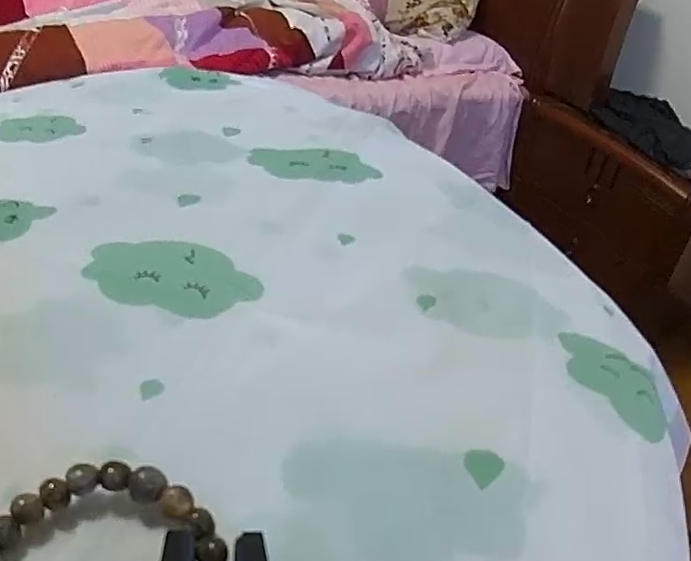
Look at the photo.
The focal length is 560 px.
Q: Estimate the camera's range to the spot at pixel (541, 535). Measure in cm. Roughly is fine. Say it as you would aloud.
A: Thirteen centimetres.
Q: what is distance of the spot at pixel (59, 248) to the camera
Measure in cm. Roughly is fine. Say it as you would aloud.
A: Twenty-one centimetres.
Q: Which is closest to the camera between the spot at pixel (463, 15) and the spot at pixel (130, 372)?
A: The spot at pixel (130, 372).
